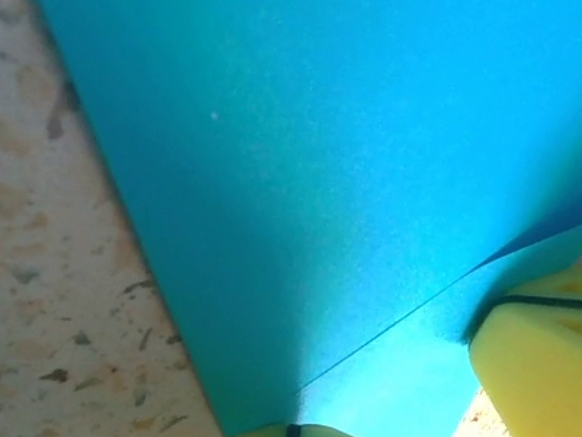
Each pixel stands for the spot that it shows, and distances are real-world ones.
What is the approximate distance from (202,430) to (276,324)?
1.9 centimetres

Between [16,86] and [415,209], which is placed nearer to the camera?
[16,86]

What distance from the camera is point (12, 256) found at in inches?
1.96

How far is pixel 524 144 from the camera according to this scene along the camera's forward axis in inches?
3.51

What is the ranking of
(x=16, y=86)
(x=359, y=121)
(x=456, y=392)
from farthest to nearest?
(x=456, y=392)
(x=359, y=121)
(x=16, y=86)

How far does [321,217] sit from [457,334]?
0.173ft

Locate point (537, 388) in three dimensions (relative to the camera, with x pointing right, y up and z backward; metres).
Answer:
(0.043, -0.030, -0.098)

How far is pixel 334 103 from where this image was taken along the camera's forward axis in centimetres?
6.2

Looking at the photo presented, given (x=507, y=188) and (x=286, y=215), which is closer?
(x=286, y=215)

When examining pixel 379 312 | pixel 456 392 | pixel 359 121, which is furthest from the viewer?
pixel 456 392

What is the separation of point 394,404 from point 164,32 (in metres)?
0.085

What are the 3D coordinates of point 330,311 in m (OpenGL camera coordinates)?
(0.006, -0.013, -0.081)

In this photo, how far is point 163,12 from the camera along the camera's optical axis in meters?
0.047

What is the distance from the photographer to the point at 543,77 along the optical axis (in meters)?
0.083

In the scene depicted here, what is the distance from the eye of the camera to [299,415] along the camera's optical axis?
0.091 m

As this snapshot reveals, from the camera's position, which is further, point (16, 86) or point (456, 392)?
point (456, 392)

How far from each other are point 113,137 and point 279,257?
27 mm

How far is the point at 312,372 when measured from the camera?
0.283 feet

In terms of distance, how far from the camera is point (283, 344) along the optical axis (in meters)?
0.078

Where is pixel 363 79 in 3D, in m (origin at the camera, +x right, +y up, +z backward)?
(0.008, 0.015, -0.063)

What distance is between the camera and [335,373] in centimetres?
9.0

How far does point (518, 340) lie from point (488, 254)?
0.055ft
